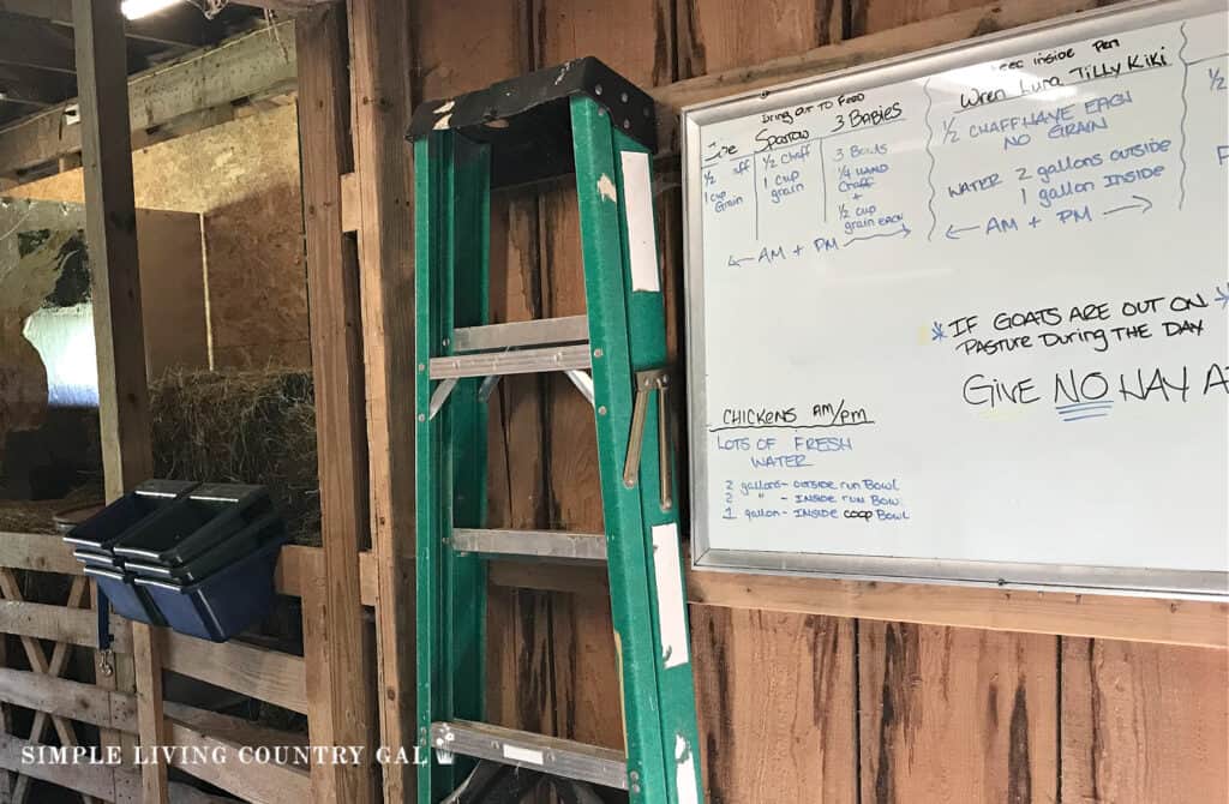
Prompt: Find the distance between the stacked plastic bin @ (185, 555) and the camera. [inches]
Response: 83.1in

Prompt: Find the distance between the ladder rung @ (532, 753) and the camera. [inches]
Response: 66.2in

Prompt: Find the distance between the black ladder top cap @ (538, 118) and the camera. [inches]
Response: 68.5in

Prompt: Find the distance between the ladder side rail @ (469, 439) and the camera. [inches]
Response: 73.6in

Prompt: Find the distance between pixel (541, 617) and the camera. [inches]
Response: 78.2in

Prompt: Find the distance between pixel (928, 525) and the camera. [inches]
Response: 60.5in

